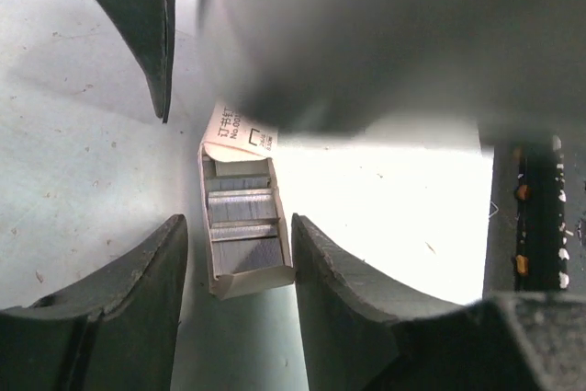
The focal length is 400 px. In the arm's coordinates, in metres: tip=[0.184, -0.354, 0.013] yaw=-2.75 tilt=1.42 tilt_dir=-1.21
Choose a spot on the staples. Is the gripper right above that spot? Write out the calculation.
Staples: at (244, 216)
Where the gripper would land: (238, 218)
Offset right in the picture ≈ 0.003 m
Offset up in the picture ≈ 0.001 m
Picture right, in the arm's axes = (cos(yaw), sin(yaw)) = (cos(-2.75), sin(-2.75)) = (-0.924, -0.382)
Picture up, in the arm's axes = (-sin(yaw), cos(yaw)) = (0.382, -0.924)
Move = offset right × picture right + offset up × picture up = 0.003 × (-0.924, -0.382) + 0.001 × (0.382, -0.924) = (-0.002, -0.002) m
New position = tip + move = (0.184, -0.354) + (-0.002, -0.002) = (0.182, -0.356) m
Distance to move = √((-0.002)² + (-0.002)²) = 0.003 m
Lined up (within 0.02 m)? 0.003 < 0.02, so yes
